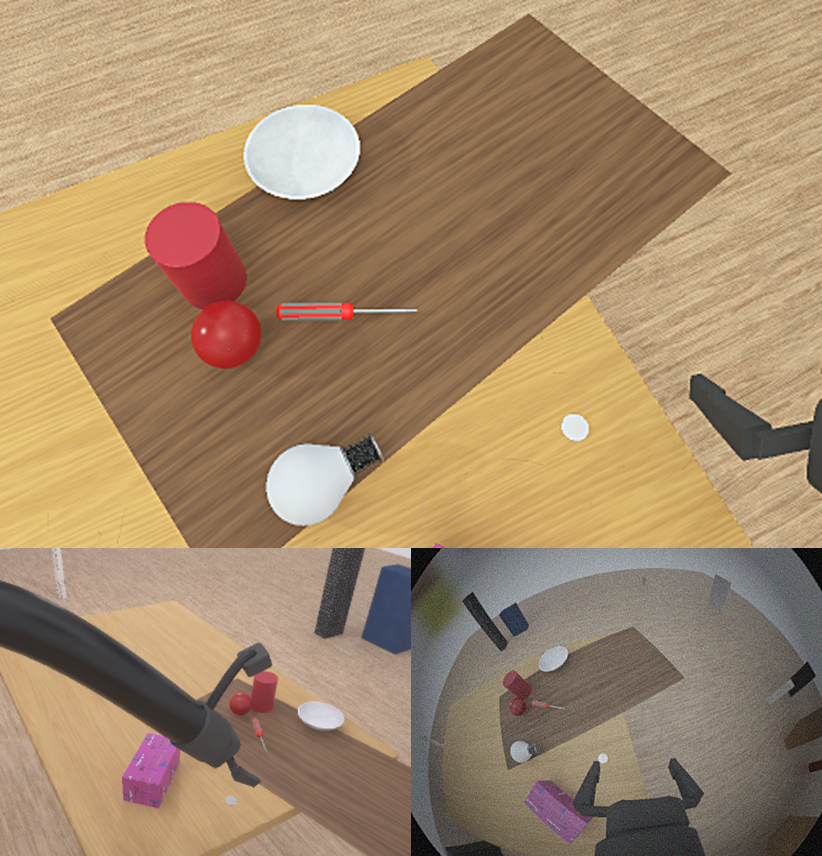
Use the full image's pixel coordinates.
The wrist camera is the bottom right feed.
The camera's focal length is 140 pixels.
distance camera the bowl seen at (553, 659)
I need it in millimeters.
The depth is 469 mm.
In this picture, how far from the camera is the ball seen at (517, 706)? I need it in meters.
I'd estimate 0.347 m.
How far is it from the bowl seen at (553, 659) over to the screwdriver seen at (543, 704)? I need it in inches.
It's about 7.4 in.
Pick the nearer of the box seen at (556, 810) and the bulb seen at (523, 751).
It's the box.
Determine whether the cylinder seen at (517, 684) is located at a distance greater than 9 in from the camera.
Yes
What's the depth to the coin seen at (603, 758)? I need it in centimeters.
That's 31.2 cm.
